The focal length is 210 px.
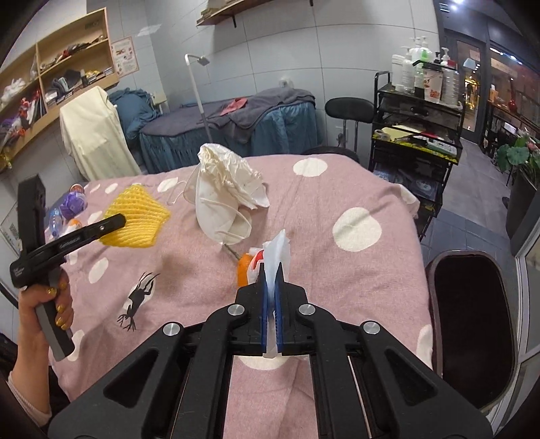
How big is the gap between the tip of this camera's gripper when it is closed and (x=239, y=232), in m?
0.194

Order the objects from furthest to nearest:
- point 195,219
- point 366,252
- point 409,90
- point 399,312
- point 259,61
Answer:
point 259,61
point 409,90
point 195,219
point 366,252
point 399,312

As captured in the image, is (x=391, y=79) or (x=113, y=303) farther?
(x=391, y=79)

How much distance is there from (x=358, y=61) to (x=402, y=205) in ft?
3.534

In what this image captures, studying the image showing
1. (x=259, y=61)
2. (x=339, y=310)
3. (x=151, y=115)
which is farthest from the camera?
(x=151, y=115)

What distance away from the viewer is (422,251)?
3.205 feet

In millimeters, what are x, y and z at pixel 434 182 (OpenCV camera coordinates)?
(652, -145, 630)

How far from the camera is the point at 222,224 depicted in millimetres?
300

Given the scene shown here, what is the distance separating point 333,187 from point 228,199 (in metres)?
0.169

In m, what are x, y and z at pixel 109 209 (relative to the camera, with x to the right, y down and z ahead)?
(-0.211, -0.012, 0.212)

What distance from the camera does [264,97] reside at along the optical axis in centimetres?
93.5

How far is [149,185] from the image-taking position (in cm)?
57.6

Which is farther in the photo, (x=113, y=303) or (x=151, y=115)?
(x=151, y=115)

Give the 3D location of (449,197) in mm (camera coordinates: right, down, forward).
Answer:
(1589, -189, 1336)

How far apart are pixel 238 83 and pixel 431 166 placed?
61.75 inches

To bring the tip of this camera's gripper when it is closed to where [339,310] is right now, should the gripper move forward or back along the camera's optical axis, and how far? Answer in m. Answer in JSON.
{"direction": "forward", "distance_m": 0.072}

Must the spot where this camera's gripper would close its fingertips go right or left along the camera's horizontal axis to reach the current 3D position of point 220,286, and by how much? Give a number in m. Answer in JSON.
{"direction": "left", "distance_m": 0.070}

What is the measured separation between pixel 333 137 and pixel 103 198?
1.384 m

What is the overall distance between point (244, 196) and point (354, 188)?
0.176 meters

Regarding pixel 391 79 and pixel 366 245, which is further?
pixel 391 79

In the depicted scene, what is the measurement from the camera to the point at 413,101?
50.7 centimetres

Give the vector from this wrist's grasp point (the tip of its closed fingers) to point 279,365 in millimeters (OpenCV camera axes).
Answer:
(8, 115, 46)

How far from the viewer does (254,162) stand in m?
0.459

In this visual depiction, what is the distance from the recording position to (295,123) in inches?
39.24

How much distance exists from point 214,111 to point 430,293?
4.063 feet

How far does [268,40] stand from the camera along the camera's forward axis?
1061 millimetres

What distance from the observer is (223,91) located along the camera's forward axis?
1.636 m
